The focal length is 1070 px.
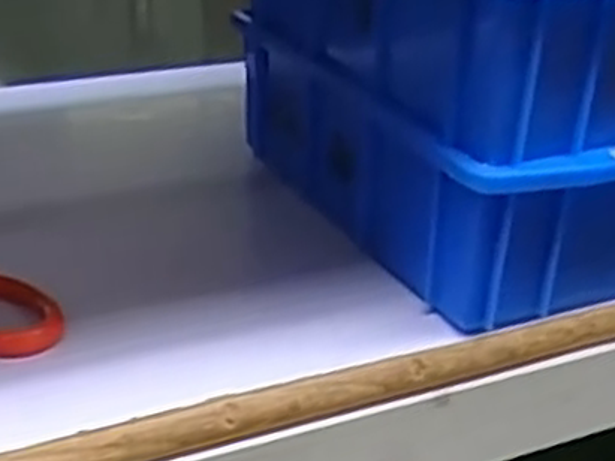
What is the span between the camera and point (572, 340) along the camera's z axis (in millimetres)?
381

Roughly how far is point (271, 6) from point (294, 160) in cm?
6.3

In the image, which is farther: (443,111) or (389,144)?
(389,144)

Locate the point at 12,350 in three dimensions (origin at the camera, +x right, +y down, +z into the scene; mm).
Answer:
(-93, 38, 340)

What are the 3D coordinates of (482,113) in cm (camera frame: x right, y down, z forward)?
(5.3, -3.6, 32.9)

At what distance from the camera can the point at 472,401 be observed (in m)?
0.37

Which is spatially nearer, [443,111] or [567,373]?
[443,111]

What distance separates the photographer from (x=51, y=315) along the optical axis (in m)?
0.35

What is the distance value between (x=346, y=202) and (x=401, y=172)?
0.05 m

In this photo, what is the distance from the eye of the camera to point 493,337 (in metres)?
0.36

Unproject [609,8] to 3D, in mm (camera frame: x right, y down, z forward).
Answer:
(88, -65, 317)

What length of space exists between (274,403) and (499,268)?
86mm

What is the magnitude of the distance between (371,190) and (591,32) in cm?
10.7

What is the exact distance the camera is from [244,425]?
324 mm

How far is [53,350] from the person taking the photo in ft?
1.13

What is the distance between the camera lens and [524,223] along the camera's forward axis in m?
0.35

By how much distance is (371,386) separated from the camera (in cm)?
34.2

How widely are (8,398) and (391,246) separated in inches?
5.75

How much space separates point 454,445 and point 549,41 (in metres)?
0.14

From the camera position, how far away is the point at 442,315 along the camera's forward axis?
0.37 metres
